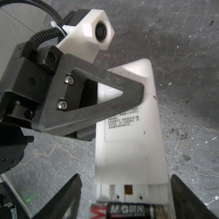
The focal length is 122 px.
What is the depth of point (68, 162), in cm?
29.9
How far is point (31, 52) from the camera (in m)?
0.102
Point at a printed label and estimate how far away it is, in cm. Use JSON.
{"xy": [122, 121], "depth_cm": 9.3}
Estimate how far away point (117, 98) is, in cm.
9.2
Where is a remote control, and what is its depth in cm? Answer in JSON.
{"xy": [128, 151], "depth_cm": 8.5}
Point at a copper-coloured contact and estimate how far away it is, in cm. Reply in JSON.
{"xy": [128, 189], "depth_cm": 7.9}
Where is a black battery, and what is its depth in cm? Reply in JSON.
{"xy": [128, 210], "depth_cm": 7.5}
